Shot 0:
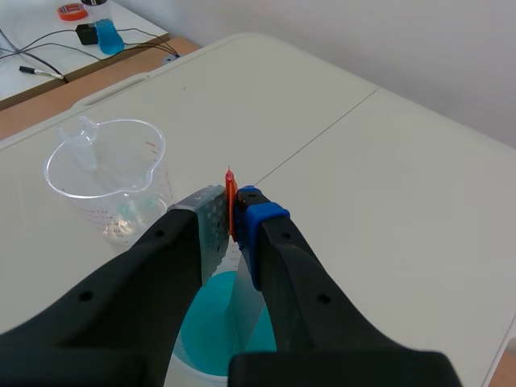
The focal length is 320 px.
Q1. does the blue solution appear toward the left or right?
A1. left

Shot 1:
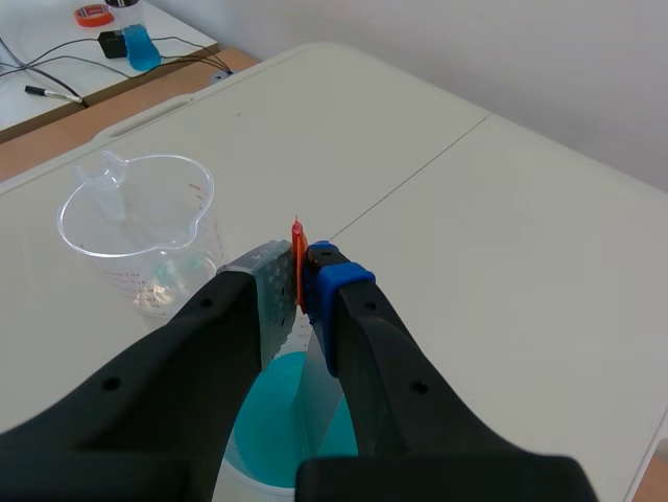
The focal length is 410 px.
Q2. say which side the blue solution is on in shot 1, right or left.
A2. left

